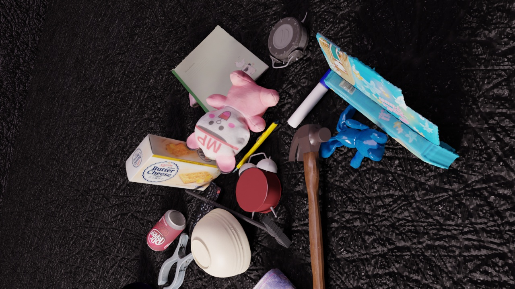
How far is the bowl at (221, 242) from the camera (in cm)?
78.7
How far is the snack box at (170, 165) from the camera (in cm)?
85.5
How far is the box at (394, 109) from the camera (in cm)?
55.3
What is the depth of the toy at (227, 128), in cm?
80.7
